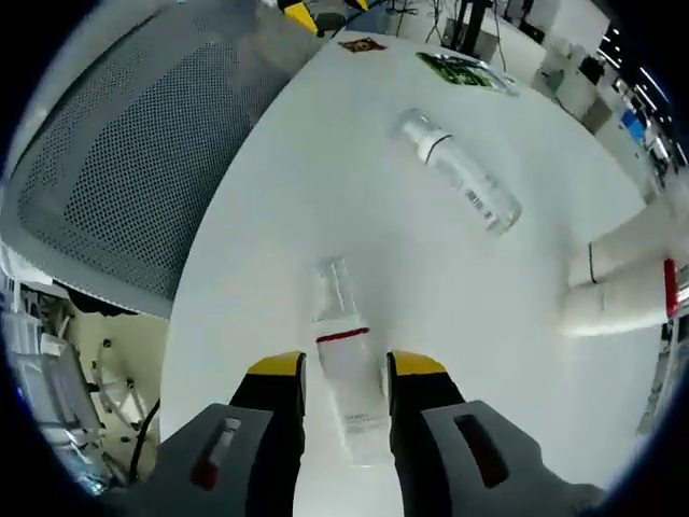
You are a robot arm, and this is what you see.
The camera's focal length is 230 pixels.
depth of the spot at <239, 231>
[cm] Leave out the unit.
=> 15.9
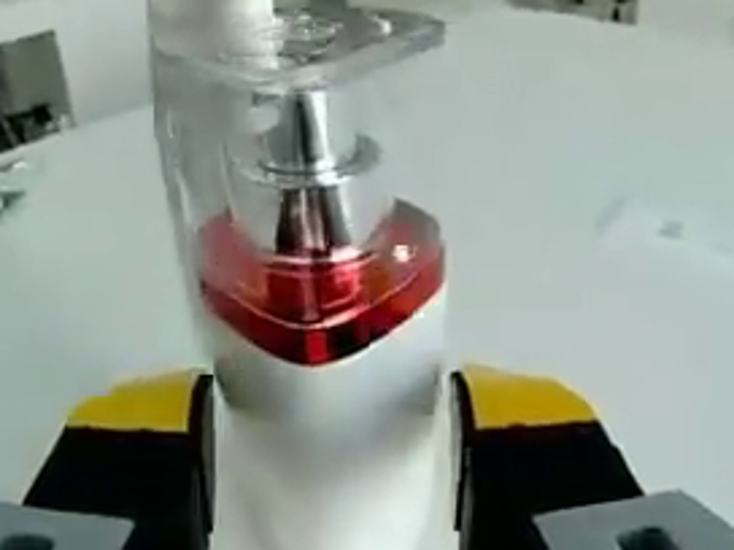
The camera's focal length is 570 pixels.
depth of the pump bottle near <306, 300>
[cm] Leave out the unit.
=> 8.6
